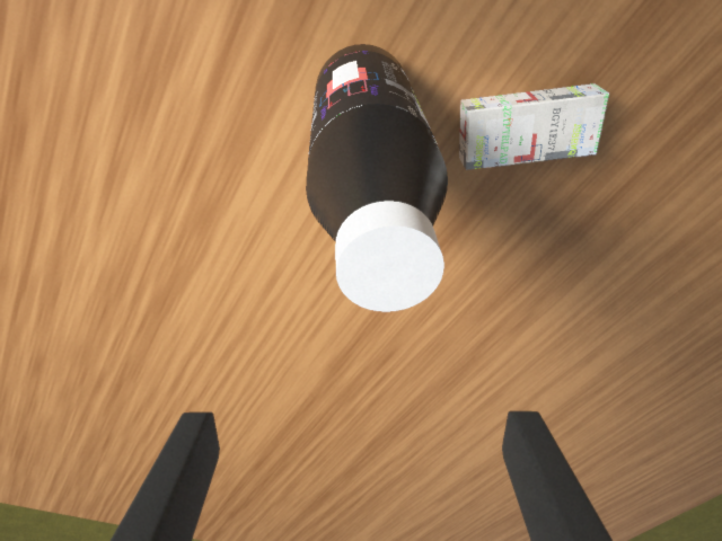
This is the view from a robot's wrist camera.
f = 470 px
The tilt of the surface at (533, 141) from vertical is 90°.
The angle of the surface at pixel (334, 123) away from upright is 0°.
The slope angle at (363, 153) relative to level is 68°.
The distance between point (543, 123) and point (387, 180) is 15 cm.
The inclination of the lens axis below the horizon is 52°.
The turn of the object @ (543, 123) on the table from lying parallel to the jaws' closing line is 6°.
